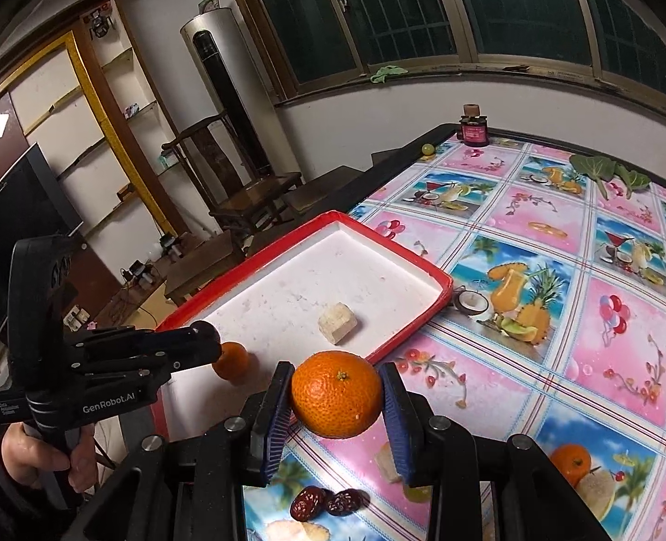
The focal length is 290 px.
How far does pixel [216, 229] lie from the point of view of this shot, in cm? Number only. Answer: 204.7
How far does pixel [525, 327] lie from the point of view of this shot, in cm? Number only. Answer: 20.3
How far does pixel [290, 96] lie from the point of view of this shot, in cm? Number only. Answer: 177.8
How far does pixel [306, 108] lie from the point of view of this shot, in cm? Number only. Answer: 170.8
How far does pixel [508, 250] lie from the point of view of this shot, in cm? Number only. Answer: 27.3
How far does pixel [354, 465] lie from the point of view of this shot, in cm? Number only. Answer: 16.9
